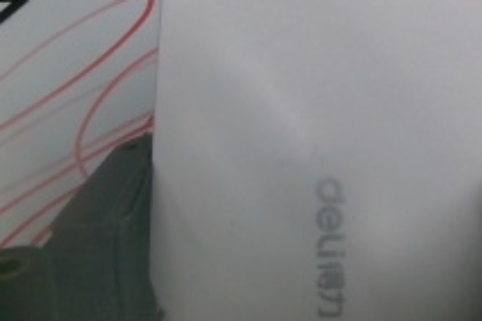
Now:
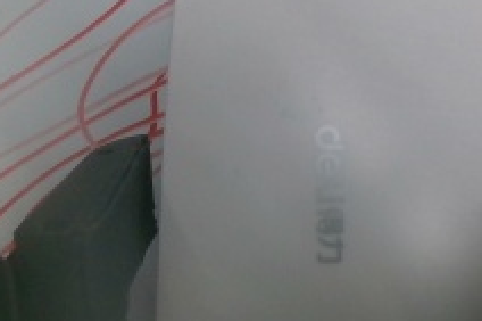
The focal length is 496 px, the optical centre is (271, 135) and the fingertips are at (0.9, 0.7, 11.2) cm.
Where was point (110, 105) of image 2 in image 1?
[105, 144]
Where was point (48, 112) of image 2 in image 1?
[48, 150]
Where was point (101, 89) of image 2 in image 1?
[96, 129]
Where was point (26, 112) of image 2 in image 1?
[27, 150]
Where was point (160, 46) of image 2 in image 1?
[149, 88]
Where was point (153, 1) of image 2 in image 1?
[145, 45]
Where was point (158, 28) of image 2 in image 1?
[147, 72]
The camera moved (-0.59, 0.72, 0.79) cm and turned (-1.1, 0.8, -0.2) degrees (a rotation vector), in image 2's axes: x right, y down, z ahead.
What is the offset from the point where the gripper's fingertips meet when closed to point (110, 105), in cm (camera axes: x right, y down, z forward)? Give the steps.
Match in image 1: (105, 144)
Lens distortion: small
With the camera's turn undone = (105, 144) rotated by (1.1, -0.8, 0.2) degrees = (97, 134)
Disparity in y = 134 - 105 = 29 px
Pixels from centre = 134 - 135 = -1 px
Depth = (focal length * move down - pixels from centre * move ahead) / disparity = (496 * 0.72 - (-1) * 0.79) / 29 = (357.12 - (-0.79)) / 29 = 357.91 / 29 = 12.3 cm
Right of the camera = (x - centre x) * depth / focal length = (110 - 271) * 12.3 / 496 = -4.0 cm
Down from the camera = (y - centre y) * depth / focal length = (105 - 135) * 12.3 / 496 = -0.7 cm
From the fingertips = (right, down, depth) - fingertips = (-4.0, -0.7, 12.3) - (0.9, 0.7, 11.2) = (-4.9, -1.4, 1.1) cm
Would closing now pinch that exact spot? maybe
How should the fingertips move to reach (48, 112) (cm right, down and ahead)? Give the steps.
Match in image 1: (48, 150)
Lens distortion: small
With the camera's turn undone = (48, 150) rotated by (1.1, -0.8, 0.2) degrees = (40, 140)
Disparity in y = 140 - 112 = 28 px
Pixels from centre = 140 - 135 = 5 px
Depth = (focal length * move down - pixels from centre * move ahead) / disparity = (496 * 0.72 - 5 * 0.79) / 28 = (357.12 - 3.95) / 28 = 353.17 / 28 = 12.6 cm
Right of the camera = (x - centre x) * depth / focal length = (48 - 271) * 12.6 / 496 = -5.7 cm
Down from the camera = (y - centre y) * depth / focal length = (112 - 135) * 12.6 / 496 = -0.6 cm
From the fingertips = (right, down, depth) - fingertips = (-5.7, -0.6, 12.6) - (0.9, 0.7, 11.2) = (-6.6, -1.3, 1.4) cm
Would closing now pinch that exact spot? no
